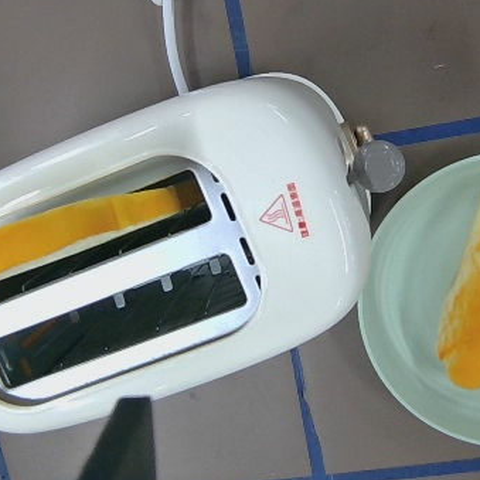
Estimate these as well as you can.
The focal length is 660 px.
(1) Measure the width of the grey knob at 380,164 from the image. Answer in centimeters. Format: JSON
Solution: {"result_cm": 2.4}
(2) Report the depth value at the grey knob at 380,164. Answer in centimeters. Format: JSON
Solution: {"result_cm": 30.6}
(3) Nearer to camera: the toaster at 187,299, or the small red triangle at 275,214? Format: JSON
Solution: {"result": "small red triangle"}
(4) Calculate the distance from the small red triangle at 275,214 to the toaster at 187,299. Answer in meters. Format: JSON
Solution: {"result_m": 0.085}
